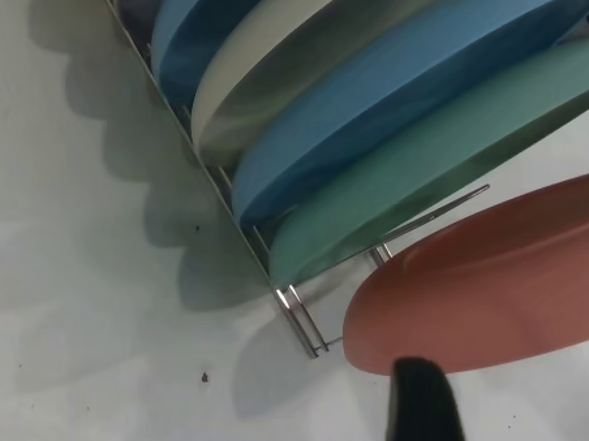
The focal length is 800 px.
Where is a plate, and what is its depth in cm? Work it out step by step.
Position in the image: (484, 29)
Edge pixels: (379, 38), (426, 113)
Size in the image = sqrt((426 - 379)**2 + (113 - 38)**2) = 89 px
Real size ~ 3.4 cm
Depth = focal length * real size / size in the image = 800 * 3.4 / 89 = 30.6 cm
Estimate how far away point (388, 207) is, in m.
0.299
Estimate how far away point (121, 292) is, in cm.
37.5
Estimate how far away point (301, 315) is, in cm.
43.3
